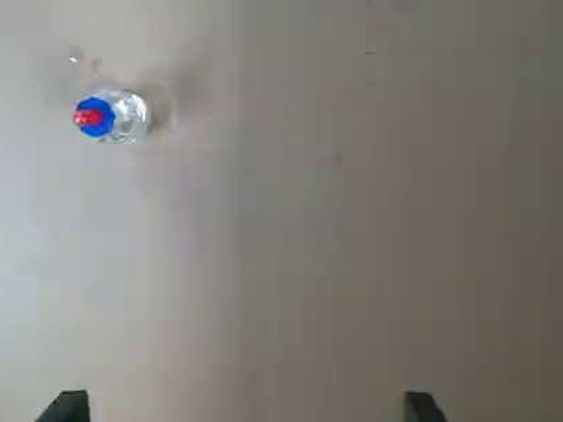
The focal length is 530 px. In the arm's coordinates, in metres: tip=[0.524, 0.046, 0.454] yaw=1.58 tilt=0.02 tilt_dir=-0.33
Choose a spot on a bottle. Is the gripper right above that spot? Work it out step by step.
Bottle: pixel (111, 114)
Going straight down, the gripper lands at: (276, 205)
Gap right in the image ≈ -0.149 m
Gap up in the image ≈ 0.098 m
Image right, in the arm's axes = (cos(yaw), sin(yaw)) = (cos(1.58), sin(1.58)) = (-0.009, 1.000)
Image up, in the arm's axes = (-sin(yaw), cos(yaw)) = (-1.000, -0.009)
Move = gap right * image right + gap up * image up = -0.149 * (-0.009, 1.000) + 0.098 * (-1.000, -0.009) = (-0.097, -0.150) m
Target = tip + move = (0.524, 0.046) + (-0.097, -0.150) = (0.427, -0.104) m
Distance to move = sqrt((-0.097)^2 + (-0.150)^2) = 0.179 m
Lined up (within 0.02 m)? 0.179 >= 0.02, so no
